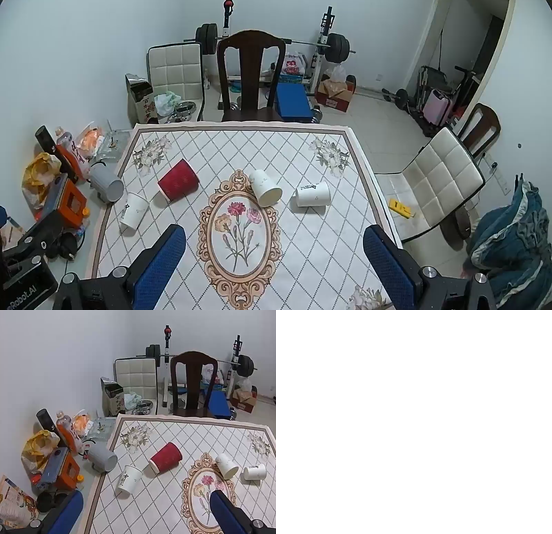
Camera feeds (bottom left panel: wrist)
Prompt: Which would the camera see as farther away: the dark wooden chair at (192, 383) or point (143, 347)? Reply in plain English.
Response: Looks like point (143, 347).

Prompt: Which would the camera see as farther away: the red ribbed cup at (165, 460) or point (135, 408)? Reply in plain English.
Response: Looks like point (135, 408).

Prompt: Which would the camera see as farther away: point (119, 504) or the grey cup at (103, 457)? Reply in plain English.
Response: Looks like the grey cup at (103, 457).

Prompt: Which would the camera see as farther away: the orange box at (66, 470) or the patterned tablecloth at (170, 514)? Reply in plain English.
Response: Looks like the orange box.

Prompt: Which would the camera see as farther away: point (233, 359) or point (167, 420)? Reply in plain English.
Response: Looks like point (233, 359).

